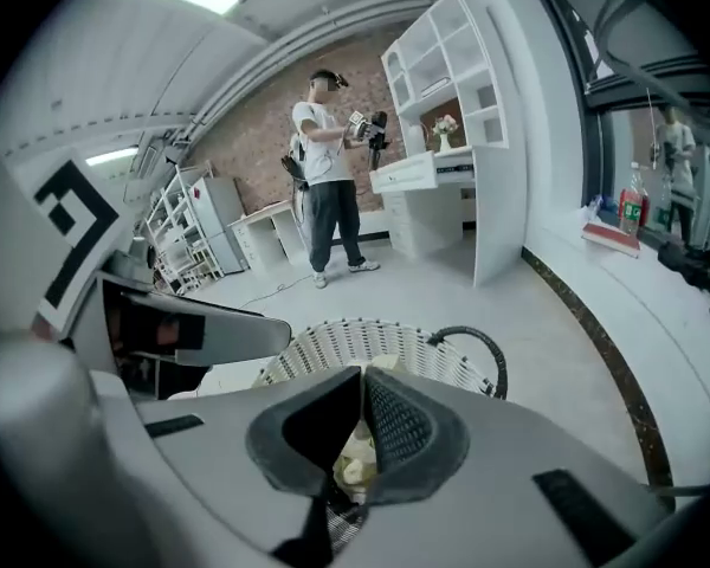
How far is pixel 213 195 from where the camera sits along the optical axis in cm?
205.2

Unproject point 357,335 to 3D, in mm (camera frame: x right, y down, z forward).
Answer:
(6, 108, 369)

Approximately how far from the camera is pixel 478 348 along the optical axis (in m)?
0.607

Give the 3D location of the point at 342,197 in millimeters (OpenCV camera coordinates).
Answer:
(-91, -616, 1192)

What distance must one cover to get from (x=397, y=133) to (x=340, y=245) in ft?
4.898

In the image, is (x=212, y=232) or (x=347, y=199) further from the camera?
(x=212, y=232)

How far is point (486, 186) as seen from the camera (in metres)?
0.672

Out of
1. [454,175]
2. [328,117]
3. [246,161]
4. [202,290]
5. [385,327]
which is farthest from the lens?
[202,290]

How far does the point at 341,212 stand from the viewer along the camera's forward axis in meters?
1.252

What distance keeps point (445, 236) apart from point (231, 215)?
9.611 ft

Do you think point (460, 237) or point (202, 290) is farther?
point (202, 290)

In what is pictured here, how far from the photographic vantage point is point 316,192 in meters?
1.092

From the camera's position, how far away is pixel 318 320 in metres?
1.073

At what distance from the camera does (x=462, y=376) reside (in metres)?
0.220

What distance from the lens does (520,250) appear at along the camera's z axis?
969 millimetres

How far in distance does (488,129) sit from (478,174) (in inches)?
26.13

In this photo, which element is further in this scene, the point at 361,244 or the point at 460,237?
the point at 361,244

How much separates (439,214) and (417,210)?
0.236 metres

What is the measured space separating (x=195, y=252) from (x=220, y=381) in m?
2.985

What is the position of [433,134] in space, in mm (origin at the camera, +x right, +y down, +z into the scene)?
(659, -1273, 1170)

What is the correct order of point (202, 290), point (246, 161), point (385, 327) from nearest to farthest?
point (385, 327) → point (246, 161) → point (202, 290)

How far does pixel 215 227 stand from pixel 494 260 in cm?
327.3

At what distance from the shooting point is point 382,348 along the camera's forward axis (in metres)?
0.352
